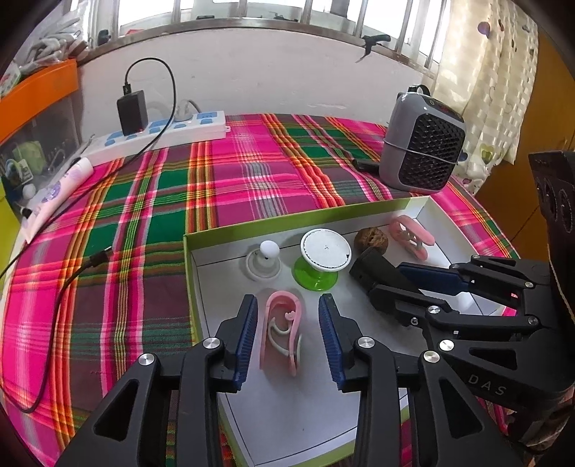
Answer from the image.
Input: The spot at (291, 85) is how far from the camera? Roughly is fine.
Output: Approximately 0.41 metres
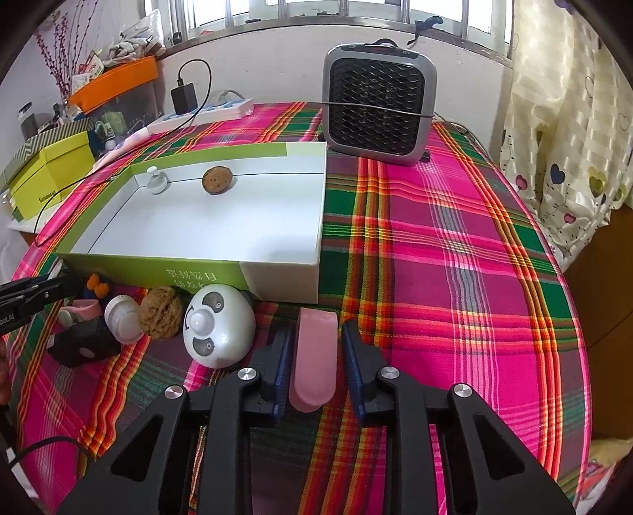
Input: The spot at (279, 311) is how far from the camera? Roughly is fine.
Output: Approximately 0.13 metres
